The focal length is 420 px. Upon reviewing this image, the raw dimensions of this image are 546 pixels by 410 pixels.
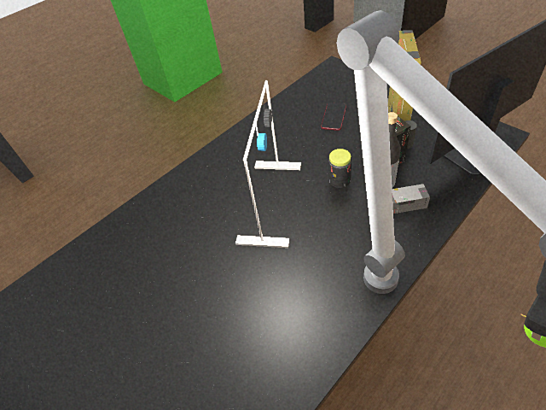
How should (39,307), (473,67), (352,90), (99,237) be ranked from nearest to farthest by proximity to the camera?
1. (473,67)
2. (39,307)
3. (99,237)
4. (352,90)

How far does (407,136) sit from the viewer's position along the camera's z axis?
134.0cm

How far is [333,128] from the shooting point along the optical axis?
156.9cm

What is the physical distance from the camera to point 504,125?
1.493 metres

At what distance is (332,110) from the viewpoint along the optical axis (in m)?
1.638

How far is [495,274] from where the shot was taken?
1.985 metres

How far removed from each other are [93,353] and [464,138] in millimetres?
1015

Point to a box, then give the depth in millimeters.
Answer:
(409, 198), 1256 millimeters

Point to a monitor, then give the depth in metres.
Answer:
(496,80), 1.200 metres

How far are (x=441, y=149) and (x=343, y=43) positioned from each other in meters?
0.699

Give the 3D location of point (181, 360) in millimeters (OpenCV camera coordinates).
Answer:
(-229, 390, 1069)

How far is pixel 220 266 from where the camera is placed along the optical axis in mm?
1236

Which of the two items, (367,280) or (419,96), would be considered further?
(367,280)

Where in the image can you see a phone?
[333, 116]

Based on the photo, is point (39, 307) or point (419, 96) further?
point (39, 307)

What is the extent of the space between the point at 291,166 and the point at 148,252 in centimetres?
54.3

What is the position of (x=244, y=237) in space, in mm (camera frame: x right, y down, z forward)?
(-85, 99, 1280)

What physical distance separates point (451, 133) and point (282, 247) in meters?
0.699

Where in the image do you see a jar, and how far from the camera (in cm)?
(339, 168), 131.0 cm

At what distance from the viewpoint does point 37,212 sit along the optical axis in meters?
2.587

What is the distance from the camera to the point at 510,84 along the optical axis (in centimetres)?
120.5
